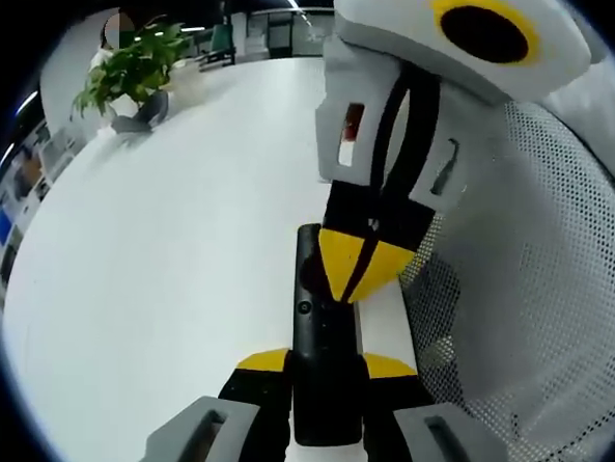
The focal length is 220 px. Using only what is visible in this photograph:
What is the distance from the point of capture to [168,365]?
0.385 ft

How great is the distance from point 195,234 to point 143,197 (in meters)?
0.134

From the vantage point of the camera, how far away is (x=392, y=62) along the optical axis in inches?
2.56

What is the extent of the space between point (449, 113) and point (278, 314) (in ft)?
0.514

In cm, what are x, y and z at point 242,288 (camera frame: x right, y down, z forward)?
(-5.1, 4.3, 16.0)

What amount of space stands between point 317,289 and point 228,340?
0.075 meters

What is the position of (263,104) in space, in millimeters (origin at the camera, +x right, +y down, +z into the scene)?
(-101, -277, 418)

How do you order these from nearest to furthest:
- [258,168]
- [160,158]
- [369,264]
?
[369,264] → [258,168] → [160,158]

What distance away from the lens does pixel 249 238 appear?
190 millimetres

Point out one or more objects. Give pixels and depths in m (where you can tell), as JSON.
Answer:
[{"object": "person", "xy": [30, 169]}, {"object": "potted green plant", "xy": [136, 73]}, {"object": "slim black remote", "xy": [319, 324], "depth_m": 0.119}, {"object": "white table", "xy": [161, 256], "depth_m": 0.179}]

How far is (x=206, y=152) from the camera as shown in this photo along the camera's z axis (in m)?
0.293

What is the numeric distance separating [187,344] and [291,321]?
0.084 meters

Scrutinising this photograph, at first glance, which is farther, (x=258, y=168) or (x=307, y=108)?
(x=307, y=108)

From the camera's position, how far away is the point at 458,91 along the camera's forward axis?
6.3 centimetres

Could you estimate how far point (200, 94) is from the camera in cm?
49.7

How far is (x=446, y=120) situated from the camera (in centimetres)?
7.3

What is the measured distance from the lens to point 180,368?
0.118 meters

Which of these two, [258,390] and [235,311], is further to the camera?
[235,311]
